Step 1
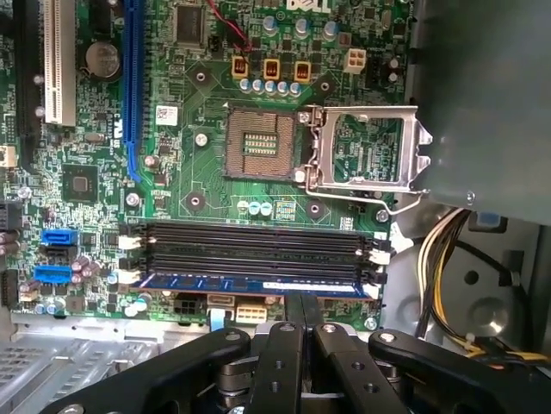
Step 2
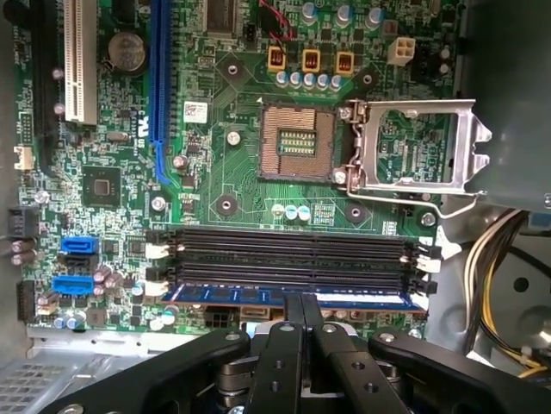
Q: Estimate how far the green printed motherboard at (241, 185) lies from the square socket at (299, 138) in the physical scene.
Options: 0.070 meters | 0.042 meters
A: 0.042 meters
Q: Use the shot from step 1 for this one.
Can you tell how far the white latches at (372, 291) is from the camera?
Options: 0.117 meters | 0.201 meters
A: 0.201 meters
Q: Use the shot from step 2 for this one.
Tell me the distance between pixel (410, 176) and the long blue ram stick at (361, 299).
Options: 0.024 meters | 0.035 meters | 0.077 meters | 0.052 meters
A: 0.077 meters
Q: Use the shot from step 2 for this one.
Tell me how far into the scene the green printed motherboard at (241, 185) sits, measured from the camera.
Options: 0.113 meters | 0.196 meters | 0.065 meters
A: 0.196 meters
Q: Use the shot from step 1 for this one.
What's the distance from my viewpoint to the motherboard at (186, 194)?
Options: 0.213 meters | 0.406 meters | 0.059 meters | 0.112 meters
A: 0.213 meters
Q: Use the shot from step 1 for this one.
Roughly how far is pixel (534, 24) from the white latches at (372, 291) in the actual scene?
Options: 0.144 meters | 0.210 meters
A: 0.144 meters
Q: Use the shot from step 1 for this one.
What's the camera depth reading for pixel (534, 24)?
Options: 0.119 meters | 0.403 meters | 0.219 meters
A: 0.119 meters
